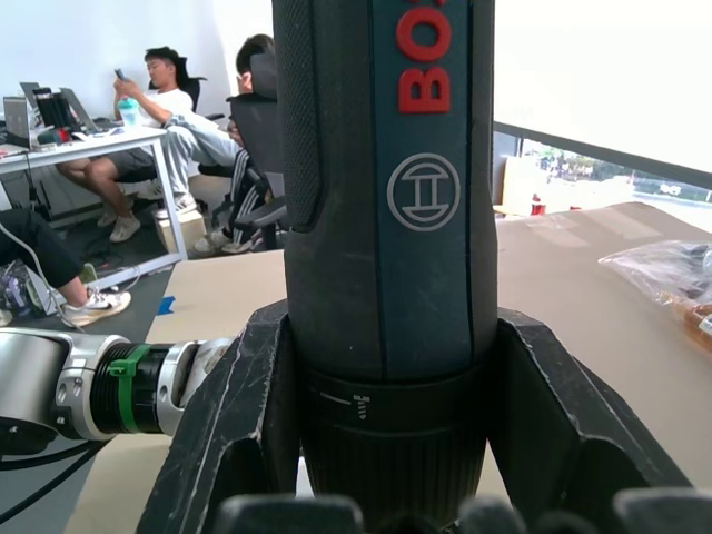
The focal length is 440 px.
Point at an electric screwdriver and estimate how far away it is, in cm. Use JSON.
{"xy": [384, 82], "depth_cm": 6.1}
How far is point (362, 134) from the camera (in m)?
0.063
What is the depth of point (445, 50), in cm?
6.2
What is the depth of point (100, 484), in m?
0.323
